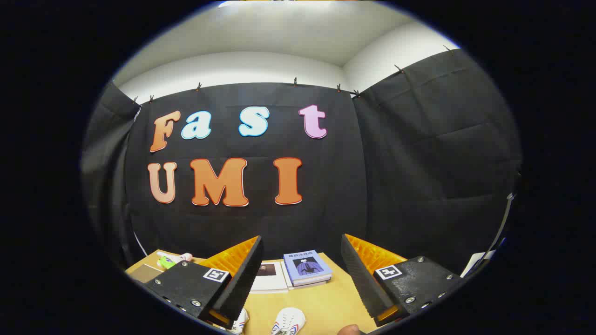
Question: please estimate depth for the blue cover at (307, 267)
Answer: In camera coordinates, the blue cover at (307, 267) has a depth of 48.0 cm.

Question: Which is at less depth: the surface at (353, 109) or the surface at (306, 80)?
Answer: For the surface at (353, 109) versus the surface at (306, 80), closer to the camera is the surface at (353, 109).

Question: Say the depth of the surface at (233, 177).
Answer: The distance between the lens and the surface at (233, 177) is 78.9 cm.

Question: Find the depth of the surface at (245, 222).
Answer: The surface at (245, 222) is at a depth of 77.6 cm.

